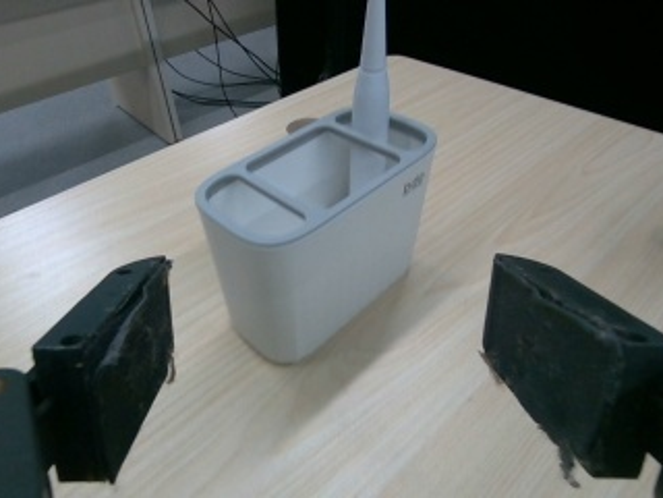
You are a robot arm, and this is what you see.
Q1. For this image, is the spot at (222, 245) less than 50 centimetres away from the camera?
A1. Yes.

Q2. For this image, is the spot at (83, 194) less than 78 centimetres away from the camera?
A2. Yes.

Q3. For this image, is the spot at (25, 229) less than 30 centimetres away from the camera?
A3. No.

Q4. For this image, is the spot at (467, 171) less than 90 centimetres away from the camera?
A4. Yes.

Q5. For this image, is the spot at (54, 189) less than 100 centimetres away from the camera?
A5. No.

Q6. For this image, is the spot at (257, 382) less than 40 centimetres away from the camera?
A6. Yes.

